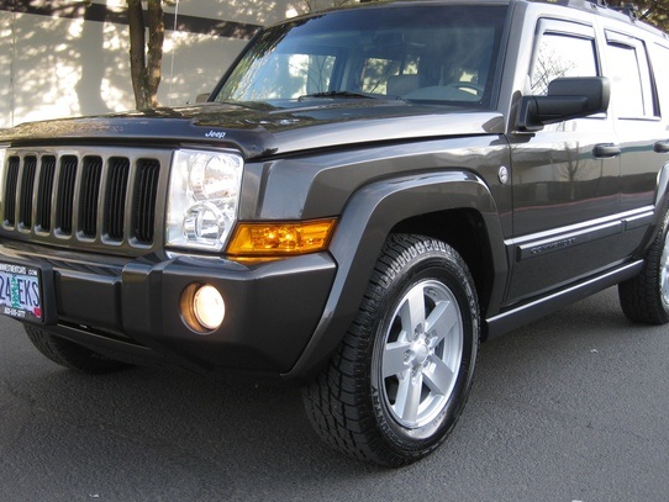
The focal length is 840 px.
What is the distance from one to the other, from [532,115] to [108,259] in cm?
191

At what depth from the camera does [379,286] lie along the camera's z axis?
2922 mm

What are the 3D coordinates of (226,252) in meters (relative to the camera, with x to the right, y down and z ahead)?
(-0.35, 0.00, 2.67)

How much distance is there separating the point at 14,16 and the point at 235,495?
13.5m

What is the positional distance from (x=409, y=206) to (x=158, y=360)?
1035mm

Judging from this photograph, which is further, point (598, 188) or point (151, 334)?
point (598, 188)

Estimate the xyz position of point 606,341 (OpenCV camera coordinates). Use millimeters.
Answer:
(1685, 558, 5200)

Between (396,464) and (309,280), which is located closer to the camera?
(309,280)

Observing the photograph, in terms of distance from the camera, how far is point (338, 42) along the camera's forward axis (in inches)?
165

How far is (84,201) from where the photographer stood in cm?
305

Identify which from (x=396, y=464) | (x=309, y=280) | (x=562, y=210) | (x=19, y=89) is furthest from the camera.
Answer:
(x=19, y=89)

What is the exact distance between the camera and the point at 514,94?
12.1 feet

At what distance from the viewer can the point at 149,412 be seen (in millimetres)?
3737

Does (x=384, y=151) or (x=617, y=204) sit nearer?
(x=384, y=151)

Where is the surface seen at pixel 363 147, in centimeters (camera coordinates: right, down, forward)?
(10, -36, 293)

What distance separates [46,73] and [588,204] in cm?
1301

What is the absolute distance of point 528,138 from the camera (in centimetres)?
369

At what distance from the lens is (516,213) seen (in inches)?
143

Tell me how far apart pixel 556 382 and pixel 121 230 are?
2481 millimetres

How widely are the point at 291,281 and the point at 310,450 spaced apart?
101 centimetres

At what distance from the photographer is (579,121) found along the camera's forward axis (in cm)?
411

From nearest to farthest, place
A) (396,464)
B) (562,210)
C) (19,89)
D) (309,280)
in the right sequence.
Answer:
(309,280), (396,464), (562,210), (19,89)

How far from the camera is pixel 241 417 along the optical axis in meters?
3.69
